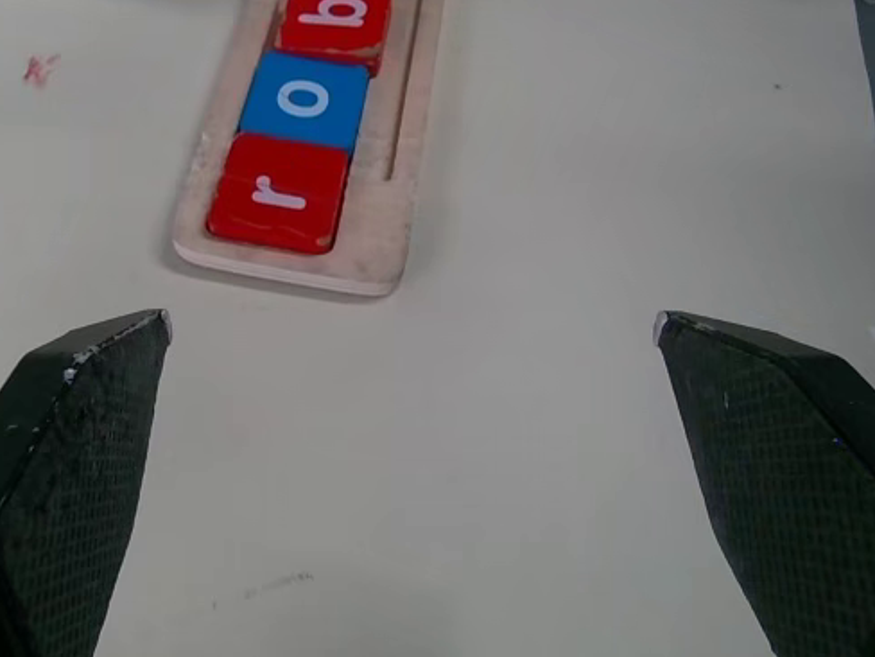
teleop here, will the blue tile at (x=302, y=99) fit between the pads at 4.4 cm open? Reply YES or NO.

YES

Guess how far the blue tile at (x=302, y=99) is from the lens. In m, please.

around 0.192 m

